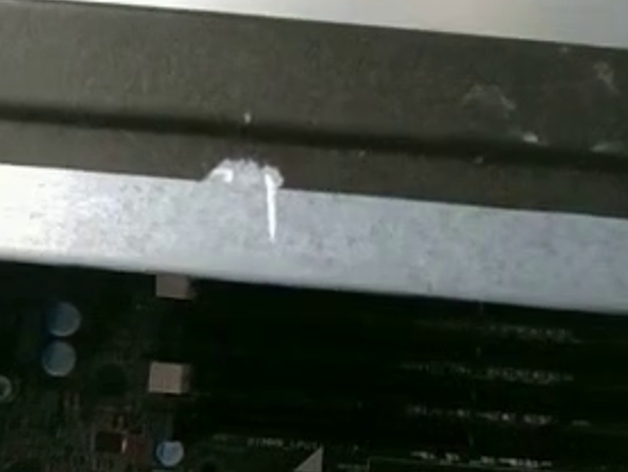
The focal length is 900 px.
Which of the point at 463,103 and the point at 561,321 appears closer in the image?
the point at 463,103

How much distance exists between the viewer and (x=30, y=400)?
0.215 metres

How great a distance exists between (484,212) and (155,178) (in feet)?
0.076

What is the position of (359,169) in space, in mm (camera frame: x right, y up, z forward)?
(3, 5, 64)

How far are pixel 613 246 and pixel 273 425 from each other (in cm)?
15.8

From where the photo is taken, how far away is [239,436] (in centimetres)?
21.2

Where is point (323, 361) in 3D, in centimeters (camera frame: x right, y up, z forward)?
(0.2, -2.9, 21.1)

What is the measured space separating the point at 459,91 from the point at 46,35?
2.9 cm

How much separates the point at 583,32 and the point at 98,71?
0.197 meters

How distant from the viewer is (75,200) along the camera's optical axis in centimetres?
6.4

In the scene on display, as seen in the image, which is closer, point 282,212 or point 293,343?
point 282,212

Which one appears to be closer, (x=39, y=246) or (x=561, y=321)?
(x=39, y=246)

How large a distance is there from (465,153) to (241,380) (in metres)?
0.155

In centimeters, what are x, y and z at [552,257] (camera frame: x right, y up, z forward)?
(1.7, -0.1, 6.3)

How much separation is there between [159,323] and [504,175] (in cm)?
15.3

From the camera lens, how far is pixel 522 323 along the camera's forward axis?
20.8cm

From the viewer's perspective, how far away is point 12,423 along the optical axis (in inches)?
8.45

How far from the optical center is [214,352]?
208 millimetres

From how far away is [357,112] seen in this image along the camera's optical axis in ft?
0.205

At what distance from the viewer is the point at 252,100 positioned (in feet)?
0.207

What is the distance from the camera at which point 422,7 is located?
0.776 feet
